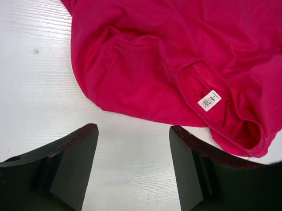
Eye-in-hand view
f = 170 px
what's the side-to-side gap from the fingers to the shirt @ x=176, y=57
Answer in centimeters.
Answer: 5.5 to the right
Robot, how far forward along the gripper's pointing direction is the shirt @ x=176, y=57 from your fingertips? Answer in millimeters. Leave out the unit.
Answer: 117
